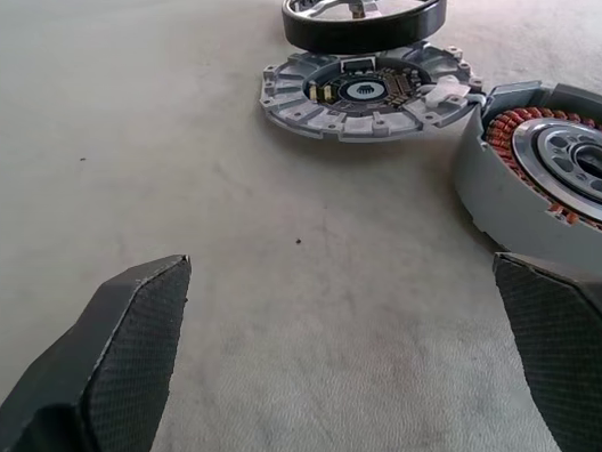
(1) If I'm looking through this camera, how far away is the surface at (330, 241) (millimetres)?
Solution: 124
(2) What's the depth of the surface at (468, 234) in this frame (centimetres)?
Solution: 13.0
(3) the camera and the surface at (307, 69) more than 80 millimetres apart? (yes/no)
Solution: Yes.
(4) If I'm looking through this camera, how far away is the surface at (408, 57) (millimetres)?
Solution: 167
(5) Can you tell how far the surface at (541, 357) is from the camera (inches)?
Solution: 3.1
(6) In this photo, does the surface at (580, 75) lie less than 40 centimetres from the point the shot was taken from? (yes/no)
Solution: Yes.
